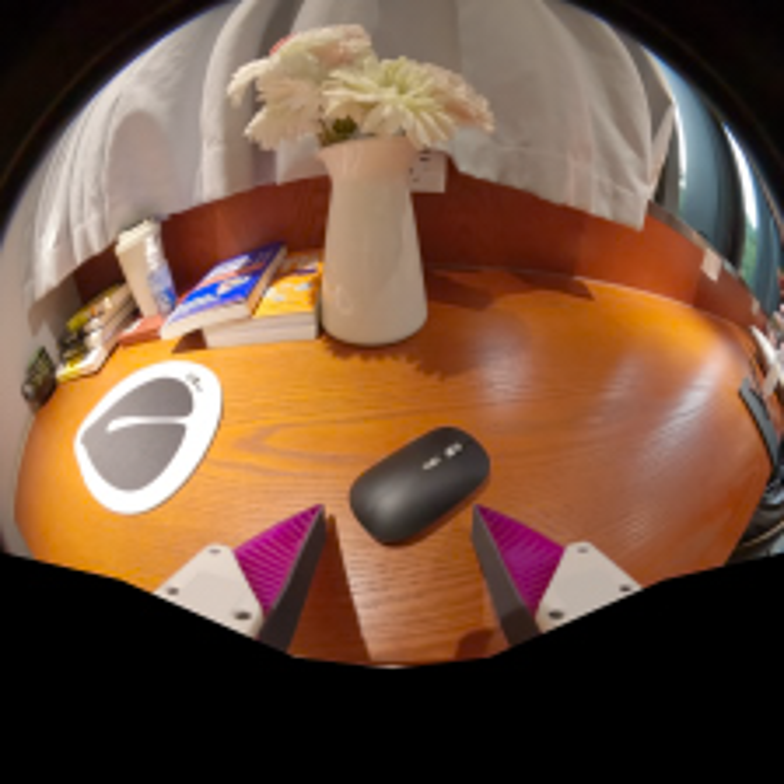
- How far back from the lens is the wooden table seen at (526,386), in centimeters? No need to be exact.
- 29 centimeters
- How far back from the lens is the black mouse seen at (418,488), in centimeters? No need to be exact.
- 19 centimeters
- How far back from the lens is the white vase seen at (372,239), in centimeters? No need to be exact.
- 27 centimeters
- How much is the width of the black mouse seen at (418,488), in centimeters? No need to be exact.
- 6 centimeters
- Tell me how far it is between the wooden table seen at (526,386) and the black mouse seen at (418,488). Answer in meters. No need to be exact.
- 0.17 meters
